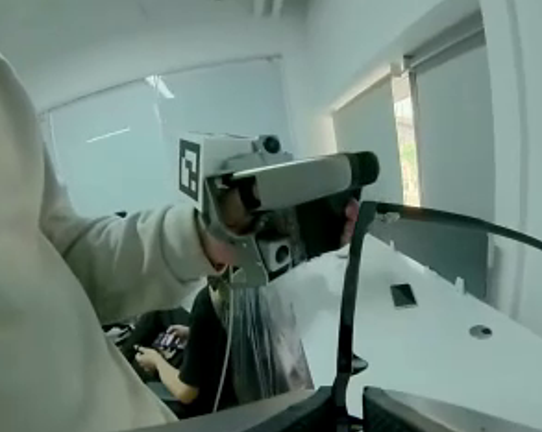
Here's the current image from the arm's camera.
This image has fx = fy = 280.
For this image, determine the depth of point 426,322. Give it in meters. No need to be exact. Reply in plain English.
That's 0.70 meters.
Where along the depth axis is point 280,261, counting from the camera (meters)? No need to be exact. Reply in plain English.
It's 0.26 meters away.
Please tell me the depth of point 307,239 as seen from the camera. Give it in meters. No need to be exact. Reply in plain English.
The camera is 0.26 meters from point 307,239.
